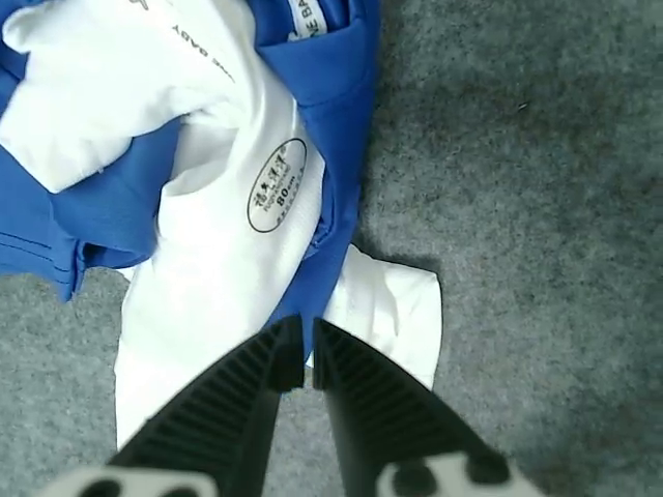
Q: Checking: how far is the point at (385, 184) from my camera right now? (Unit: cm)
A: 21.6 cm
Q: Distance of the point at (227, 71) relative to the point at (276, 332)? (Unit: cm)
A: 8.0 cm
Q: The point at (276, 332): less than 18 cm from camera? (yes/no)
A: yes
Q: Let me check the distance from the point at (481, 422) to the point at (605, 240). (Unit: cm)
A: 10.5 cm
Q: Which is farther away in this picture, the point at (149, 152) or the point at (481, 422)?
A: the point at (481, 422)
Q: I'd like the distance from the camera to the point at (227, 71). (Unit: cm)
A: 14.1 cm
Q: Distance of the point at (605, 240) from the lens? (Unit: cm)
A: 21.1 cm
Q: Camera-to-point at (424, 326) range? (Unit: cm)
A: 21.8 cm
